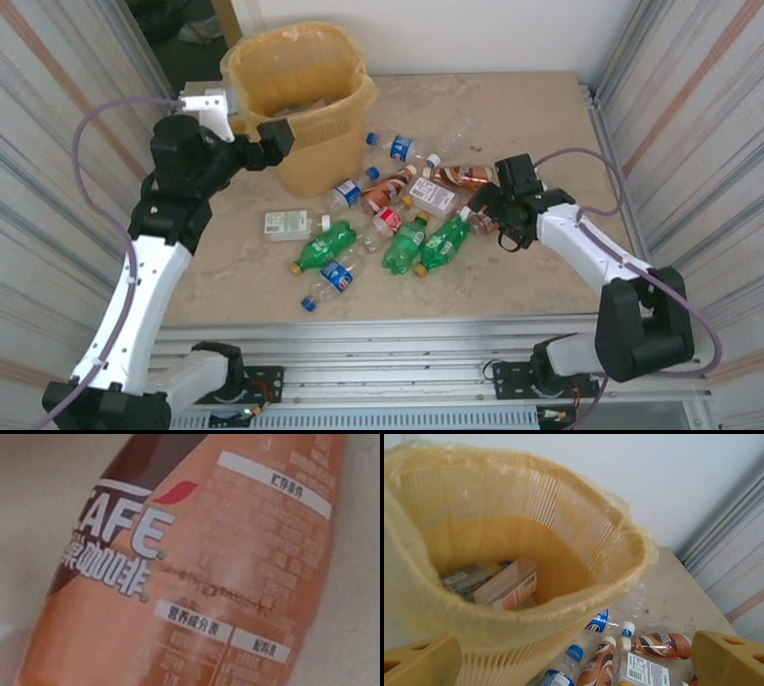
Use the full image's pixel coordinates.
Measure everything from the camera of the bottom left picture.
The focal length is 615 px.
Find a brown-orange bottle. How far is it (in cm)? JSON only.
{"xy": [184, 601], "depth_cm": 11.6}
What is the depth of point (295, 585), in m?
0.124
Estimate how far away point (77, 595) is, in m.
0.123
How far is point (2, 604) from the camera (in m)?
0.194
